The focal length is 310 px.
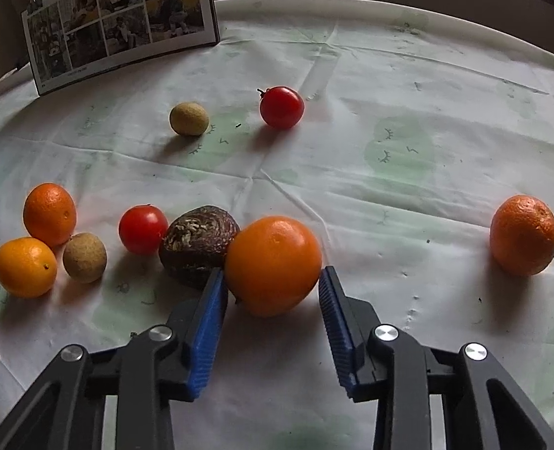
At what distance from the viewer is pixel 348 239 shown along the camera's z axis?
0.145 metres

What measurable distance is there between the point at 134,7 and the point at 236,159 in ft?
0.889

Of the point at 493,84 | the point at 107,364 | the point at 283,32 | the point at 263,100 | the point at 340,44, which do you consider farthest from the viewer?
the point at 283,32

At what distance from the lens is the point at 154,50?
0.301 m

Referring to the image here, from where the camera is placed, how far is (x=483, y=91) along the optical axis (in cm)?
20.3

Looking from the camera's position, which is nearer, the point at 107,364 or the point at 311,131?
the point at 107,364

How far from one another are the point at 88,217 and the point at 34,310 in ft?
0.238

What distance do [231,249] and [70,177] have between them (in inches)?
6.80

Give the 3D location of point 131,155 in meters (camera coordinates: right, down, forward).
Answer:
(-0.108, -0.049, 0.202)

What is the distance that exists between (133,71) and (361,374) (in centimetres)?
36.4

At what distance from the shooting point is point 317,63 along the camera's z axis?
0.242 meters

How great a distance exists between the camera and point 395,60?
9.33 inches

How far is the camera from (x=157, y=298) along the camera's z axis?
0.454ft

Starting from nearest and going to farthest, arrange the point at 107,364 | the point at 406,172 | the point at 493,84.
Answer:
the point at 107,364 < the point at 406,172 < the point at 493,84

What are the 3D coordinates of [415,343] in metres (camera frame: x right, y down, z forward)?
(0.038, 0.033, 0.073)

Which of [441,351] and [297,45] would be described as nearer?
[441,351]

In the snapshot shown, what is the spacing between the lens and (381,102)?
203mm

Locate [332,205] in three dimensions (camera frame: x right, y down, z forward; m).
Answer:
(0.029, -0.010, 0.157)

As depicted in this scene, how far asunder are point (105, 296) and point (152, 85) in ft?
0.707

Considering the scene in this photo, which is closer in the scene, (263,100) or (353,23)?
(263,100)

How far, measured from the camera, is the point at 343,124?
19.3 centimetres

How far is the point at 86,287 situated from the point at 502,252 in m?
0.215

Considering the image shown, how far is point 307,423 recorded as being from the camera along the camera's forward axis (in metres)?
0.100
